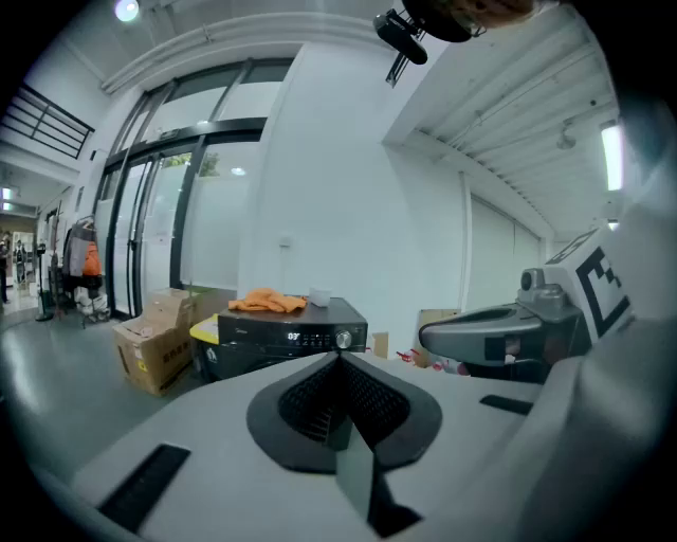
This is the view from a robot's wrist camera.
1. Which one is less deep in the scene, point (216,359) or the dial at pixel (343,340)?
dial at pixel (343,340)
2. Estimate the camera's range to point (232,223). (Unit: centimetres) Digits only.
147.2
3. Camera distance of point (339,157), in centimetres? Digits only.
130.8
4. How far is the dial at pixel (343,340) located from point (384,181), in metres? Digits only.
1.456
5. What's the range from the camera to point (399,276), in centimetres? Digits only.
145.1
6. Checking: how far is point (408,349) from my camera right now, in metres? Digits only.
1.522
